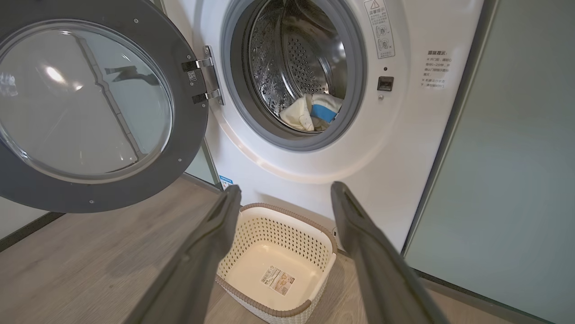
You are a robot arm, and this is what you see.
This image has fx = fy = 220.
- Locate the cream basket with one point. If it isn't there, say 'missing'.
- <279, 233>
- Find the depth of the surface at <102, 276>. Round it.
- 64 cm
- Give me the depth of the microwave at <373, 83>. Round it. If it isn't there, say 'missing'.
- missing
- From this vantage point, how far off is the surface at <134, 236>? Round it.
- 76 cm
